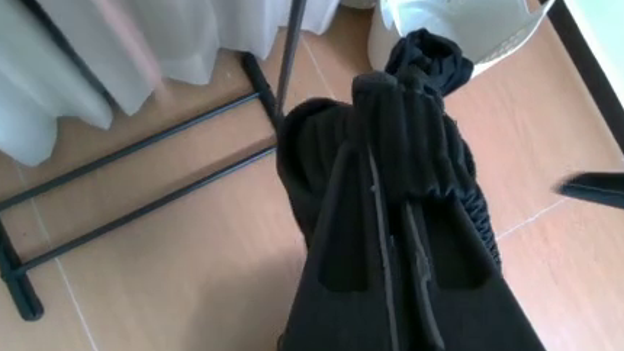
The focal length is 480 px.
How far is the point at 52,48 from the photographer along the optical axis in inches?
35.09

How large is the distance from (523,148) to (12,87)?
54.22 inches

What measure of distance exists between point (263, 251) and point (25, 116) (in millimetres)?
647

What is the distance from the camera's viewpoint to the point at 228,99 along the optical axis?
138.0 centimetres

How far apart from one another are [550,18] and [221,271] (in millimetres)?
1365

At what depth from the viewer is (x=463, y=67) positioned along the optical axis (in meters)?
1.12

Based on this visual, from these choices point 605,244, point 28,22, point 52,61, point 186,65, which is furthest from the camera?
point 605,244

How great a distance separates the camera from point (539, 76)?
1536mm

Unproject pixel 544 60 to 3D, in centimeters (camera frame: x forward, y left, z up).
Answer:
(155.3, -78.8, 39.2)

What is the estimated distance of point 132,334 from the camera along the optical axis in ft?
4.04

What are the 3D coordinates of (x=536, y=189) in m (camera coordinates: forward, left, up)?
(1.454, -0.705, -0.043)

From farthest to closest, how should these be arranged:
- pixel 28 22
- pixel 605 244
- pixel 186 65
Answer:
pixel 605 244, pixel 186 65, pixel 28 22

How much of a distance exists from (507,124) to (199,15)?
986 millimetres

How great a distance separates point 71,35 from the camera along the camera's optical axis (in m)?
0.86

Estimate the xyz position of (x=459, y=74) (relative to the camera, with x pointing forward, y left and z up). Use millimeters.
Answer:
(1126, -355, 244)

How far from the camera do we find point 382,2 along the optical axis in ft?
3.77

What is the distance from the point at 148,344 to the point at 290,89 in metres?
0.78

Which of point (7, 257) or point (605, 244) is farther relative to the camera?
point (605, 244)

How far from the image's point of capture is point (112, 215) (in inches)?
50.34

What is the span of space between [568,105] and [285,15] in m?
0.97

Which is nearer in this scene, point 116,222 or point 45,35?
point 45,35

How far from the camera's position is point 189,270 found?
4.192 ft

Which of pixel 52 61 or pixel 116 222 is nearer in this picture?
pixel 52 61
